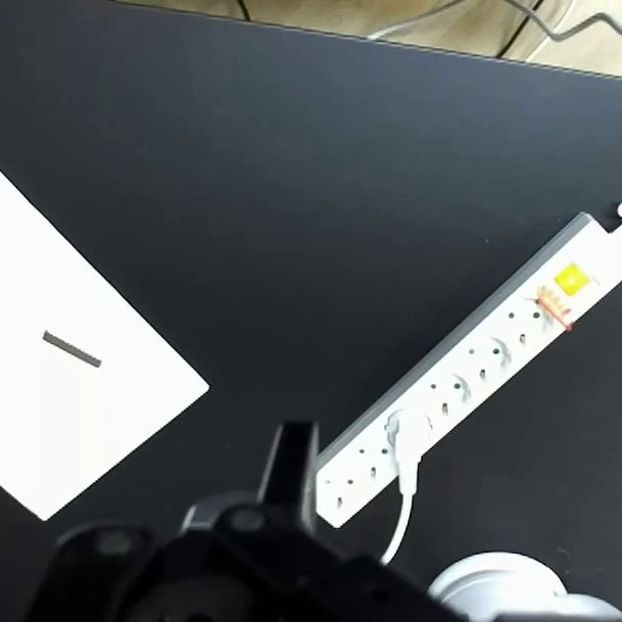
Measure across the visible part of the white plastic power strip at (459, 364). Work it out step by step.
Actual size ~ 5.7 cm
Edges: (440, 343), (488, 395)
Size in the image = sqrt((488 - 440)**2 + (395 - 343)**2) = 71 px
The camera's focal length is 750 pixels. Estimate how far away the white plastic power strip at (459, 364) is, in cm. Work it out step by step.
Depth = focal length * actual size / size in the image = 750 * 5.7 / 71 = 60.2 cm
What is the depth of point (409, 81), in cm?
53.5
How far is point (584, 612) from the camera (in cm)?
67.3
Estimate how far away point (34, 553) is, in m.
0.703
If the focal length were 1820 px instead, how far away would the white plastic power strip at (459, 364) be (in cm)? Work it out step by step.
Depth = focal length * actual size / size in the image = 1820 * 5.7 / 71 = 146.1 cm
